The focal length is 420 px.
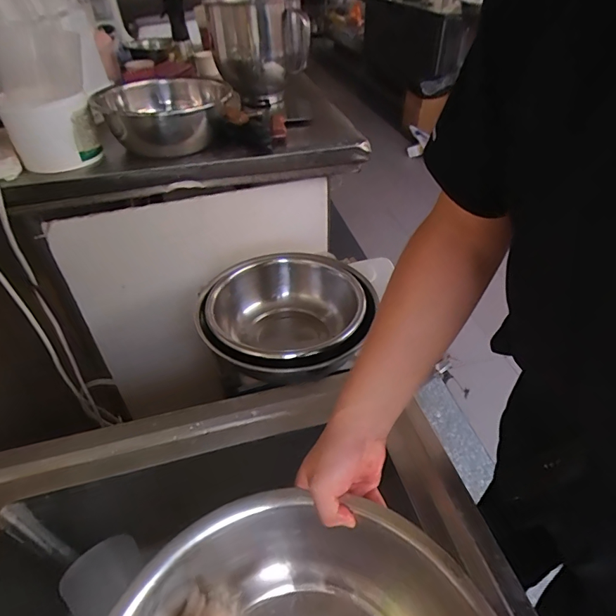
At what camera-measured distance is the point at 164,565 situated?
1.395 ft

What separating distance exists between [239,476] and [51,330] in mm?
593

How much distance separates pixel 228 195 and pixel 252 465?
1.808ft

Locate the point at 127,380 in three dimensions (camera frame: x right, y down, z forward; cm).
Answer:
(-47.6, 19.2, 110.7)

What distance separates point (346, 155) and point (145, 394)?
2.678 feet

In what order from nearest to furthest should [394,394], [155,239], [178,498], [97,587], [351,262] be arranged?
[394,394]
[97,587]
[178,498]
[155,239]
[351,262]

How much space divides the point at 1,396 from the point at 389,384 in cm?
92.9

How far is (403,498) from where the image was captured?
0.820 meters

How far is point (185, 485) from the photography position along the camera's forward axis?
0.701 meters

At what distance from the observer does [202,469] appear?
71.1cm

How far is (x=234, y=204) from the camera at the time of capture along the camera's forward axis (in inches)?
36.69

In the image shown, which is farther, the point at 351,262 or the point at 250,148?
the point at 351,262

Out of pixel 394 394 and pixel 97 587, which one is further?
pixel 97 587

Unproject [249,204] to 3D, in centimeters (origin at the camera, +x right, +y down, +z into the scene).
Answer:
(-13.2, -23.6, 95.2)

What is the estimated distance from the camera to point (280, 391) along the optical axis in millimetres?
650

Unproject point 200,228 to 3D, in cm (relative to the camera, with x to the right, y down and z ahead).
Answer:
(-24.4, -17.9, 94.7)

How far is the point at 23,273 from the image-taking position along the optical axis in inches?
34.27

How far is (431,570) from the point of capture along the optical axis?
44.2cm

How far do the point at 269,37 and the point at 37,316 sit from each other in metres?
0.855

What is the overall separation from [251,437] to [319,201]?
0.611 m

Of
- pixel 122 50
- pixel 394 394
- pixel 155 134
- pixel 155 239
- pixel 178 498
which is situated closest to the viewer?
pixel 394 394

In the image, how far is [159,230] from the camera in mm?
913

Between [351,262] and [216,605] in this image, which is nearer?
[216,605]
